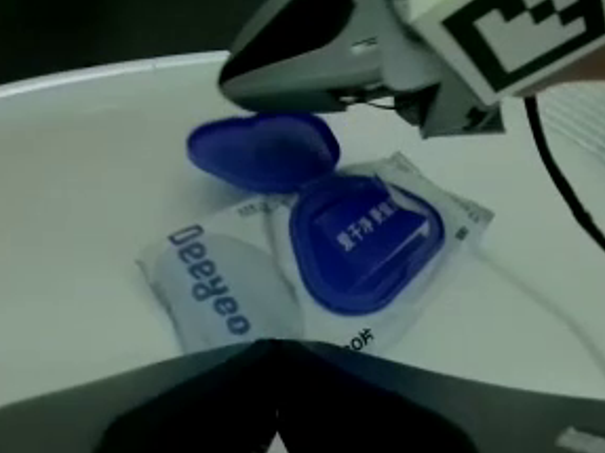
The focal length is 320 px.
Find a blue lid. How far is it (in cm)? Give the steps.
Pixel: (264, 154)
Opposite edges: (188, 153), (338, 153)
Apparent size = 338 - 188 = 150 px
Real size ≈ 9.0 cm
Distance from the camera = focal length · real size / apparent size = 320 · 9.0 / 150 = 19.2 cm
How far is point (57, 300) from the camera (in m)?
0.13
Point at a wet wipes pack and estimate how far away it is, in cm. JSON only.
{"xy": [329, 255], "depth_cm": 15.3}
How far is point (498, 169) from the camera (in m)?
0.34
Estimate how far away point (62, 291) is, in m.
0.13
